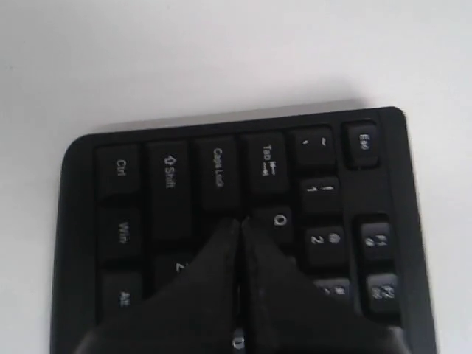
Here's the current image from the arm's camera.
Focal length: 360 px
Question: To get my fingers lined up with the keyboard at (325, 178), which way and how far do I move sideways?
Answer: 3.3 cm right.

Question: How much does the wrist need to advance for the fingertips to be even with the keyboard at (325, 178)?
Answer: Around 2.8 cm.

